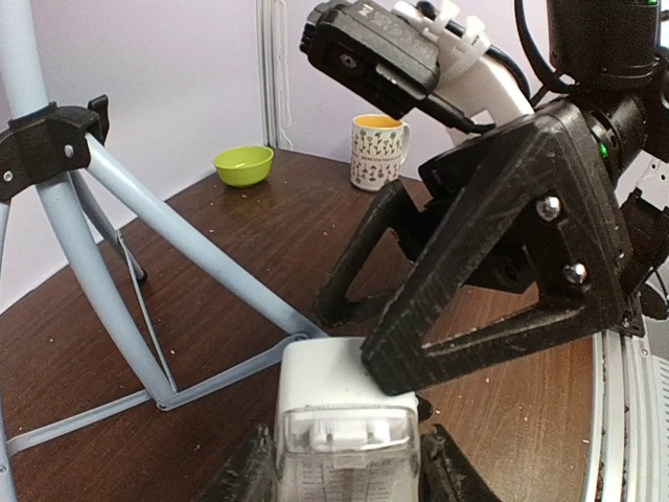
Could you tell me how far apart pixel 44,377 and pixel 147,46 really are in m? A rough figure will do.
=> approx 0.53 m
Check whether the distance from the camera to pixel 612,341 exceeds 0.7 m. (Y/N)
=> N
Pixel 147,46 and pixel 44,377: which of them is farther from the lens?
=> It's pixel 147,46.
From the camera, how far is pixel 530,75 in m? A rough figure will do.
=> I'd estimate 0.49 m.
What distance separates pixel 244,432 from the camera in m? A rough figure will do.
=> The camera is 0.27 m from pixel 244,432.
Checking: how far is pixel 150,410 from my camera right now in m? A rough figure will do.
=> Maybe 0.27 m.
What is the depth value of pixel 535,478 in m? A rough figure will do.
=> 0.23 m, roughly.
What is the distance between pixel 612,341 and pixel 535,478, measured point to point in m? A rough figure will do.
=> It comes to 0.22 m.
